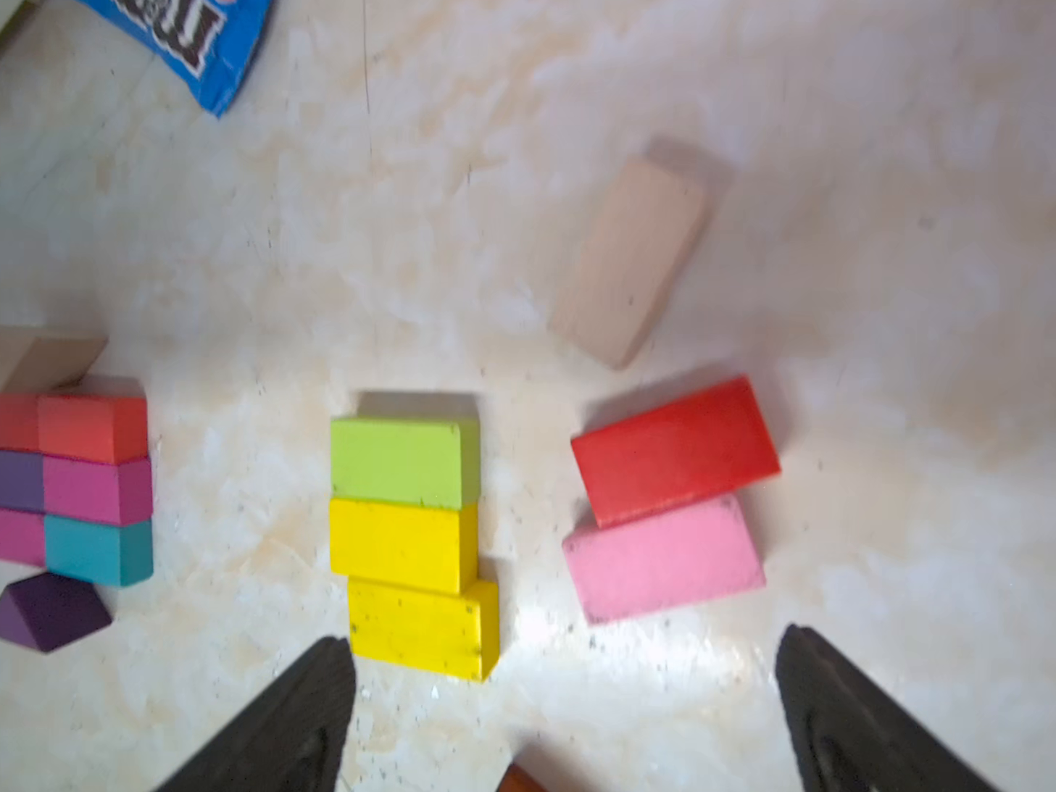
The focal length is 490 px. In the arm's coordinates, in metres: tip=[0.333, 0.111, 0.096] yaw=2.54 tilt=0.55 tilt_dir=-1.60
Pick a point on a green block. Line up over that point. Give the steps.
Green block: pixel (394, 459)
Going straight down, the gripper lands at: (633, 543)
Error right in the picture ≈ -0.093 m
Error up in the picture ≈ 0.021 m
Picture right, in the arm's axes = (cos(yaw), sin(yaw)) = (cos(2.54), sin(2.54)) = (-0.824, 0.566)
Picture up, in the arm's axes = (-sin(yaw), cos(yaw)) = (-0.566, -0.824)
Move = error right × picture right + error up × picture up = -0.093 × (-0.824, 0.566) + 0.021 × (-0.566, -0.824) = (0.065, -0.070) m
New position = tip + move = (0.333, 0.111) + (0.065, -0.070) = (0.398, 0.041) m
Length of the move = √(0.065² + (-0.070)²) = 0.096 m
Lined up before the move (within 0.02 m)? 0.096 ≥ 0.02, so no
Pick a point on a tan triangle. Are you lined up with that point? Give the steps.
Tan triangle: pixel (37, 359)
Going straight down, the gripper lands at: (633, 543)
Error right in the picture ≈ -0.295 m
Error up in the picture ≈ 0.056 m
Picture right, in the arm's axes = (cos(yaw), sin(yaw)) = (cos(2.54), sin(2.54)) = (-0.824, 0.566)
Picture up, in the arm's axes = (-sin(yaw), cos(yaw)) = (-0.566, -0.824)
Move = error right × picture right + error up × picture up = -0.295 × (-0.824, 0.566) + 0.056 × (-0.566, -0.824) = (0.211, -0.213) m
New position = tip + move = (0.333, 0.111) + (0.211, -0.213) = (0.544, -0.102) m
Length of the move = √(0.211² + (-0.213)²) = 0.300 m
Lined up (within 0.02 m)? 0.300 ≥ 0.02, so no
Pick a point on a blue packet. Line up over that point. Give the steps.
Blue packet: pixel (191, 9)
Going straight down, the gripper lands at: (633, 543)
Error right in the picture ≈ -0.190 m
Error up in the picture ≈ 0.197 m
Picture right, in the arm's axes = (cos(yaw), sin(yaw)) = (cos(2.54), sin(2.54)) = (-0.824, 0.566)
Picture up, in the arm's axes = (-sin(yaw), cos(yaw)) = (-0.566, -0.824)
Move = error right × picture right + error up × picture up = -0.190 × (-0.824, 0.566) + 0.197 × (-0.566, -0.824) = (0.045, -0.270) m
New position = tip + move = (0.333, 0.111) + (0.045, -0.270) = (0.378, -0.159) m
Length of the move = √(0.045² + (-0.270)²) = 0.274 m
Lined up before the move (within 0.02 m)? 0.274 ≥ 0.02, so no
